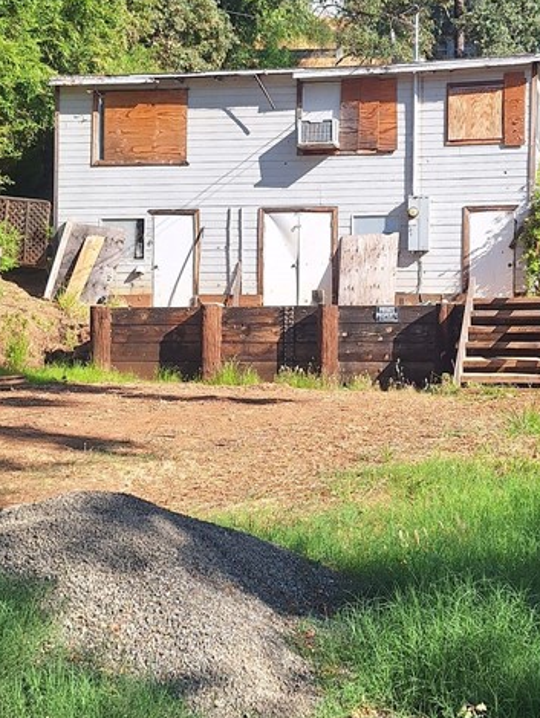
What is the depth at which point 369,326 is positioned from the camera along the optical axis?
1572 centimetres

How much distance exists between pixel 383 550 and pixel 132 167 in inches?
679

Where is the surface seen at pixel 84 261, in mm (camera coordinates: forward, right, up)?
(20221, -3561, 1913)

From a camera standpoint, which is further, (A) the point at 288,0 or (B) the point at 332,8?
(B) the point at 332,8

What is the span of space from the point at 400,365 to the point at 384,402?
299 cm

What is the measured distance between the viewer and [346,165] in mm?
19782

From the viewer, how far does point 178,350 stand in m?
16.6

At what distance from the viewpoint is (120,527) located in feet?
13.8

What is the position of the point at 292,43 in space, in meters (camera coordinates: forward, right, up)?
(42.20, 1.00, 13.28)

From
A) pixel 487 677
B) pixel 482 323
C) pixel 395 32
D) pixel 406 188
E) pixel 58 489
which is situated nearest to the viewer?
pixel 487 677

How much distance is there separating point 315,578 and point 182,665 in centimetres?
111

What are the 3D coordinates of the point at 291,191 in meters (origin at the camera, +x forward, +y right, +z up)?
(20.13, 0.45, 3.35)

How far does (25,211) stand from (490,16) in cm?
1762

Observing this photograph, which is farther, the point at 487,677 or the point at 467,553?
the point at 467,553

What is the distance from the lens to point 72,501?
4.46m

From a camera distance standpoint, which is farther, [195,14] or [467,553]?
[195,14]

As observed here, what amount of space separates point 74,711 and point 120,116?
19.1 metres

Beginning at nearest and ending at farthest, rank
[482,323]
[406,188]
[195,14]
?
1. [482,323]
2. [406,188]
3. [195,14]

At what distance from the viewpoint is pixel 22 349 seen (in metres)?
16.5

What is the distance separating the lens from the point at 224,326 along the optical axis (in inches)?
650

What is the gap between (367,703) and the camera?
319 centimetres

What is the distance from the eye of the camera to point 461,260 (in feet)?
62.1

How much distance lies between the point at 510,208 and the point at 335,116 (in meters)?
3.93
